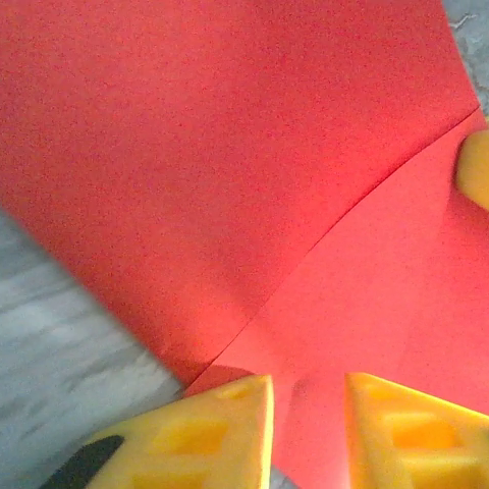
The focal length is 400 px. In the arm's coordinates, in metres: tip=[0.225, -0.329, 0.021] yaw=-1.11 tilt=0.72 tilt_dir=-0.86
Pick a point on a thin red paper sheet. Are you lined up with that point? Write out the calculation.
Thin red paper sheet: pixel (201, 153)
Going straight down, the gripper lands at: (292, 385)
Gap right in the picture ≈ -0.019 m
Gap up in the picture ≈ 0.055 m
Picture right, in the arm's axes = (cos(yaw), sin(yaw)) = (cos(-1.11), sin(-1.11)) = (0.445, -0.896)
Picture up, in the arm's axes = (-sin(yaw), cos(yaw)) = (0.896, 0.445)
Move = gap right × picture right + gap up × picture up = -0.019 × (0.445, -0.896) + 0.055 × (0.896, 0.445) = (0.041, 0.041) m
New position = tip + move = (0.225, -0.329) + (0.041, 0.041) = (0.266, -0.288) m
Length of the move = √(0.041² + 0.041²) = 0.058 m
Lined up (within 0.02 m)? 0.058 ≥ 0.02, so no
